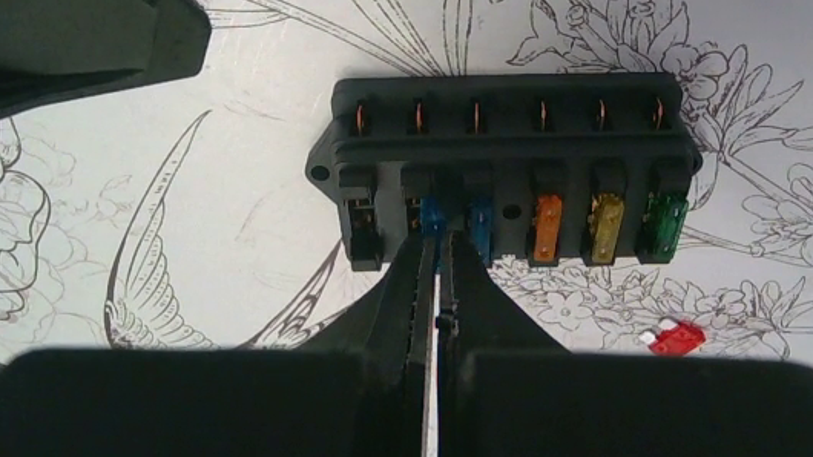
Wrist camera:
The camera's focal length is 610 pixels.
How far is it, along the gripper's heading, from the fingertips to the fuse box seen at <552, 166>?
0.6 inches
Is the gripper pointing at the fuse box seen at <552, 166> tightly enough, meaning within 0.9 inches? Reply YES or NO.
NO
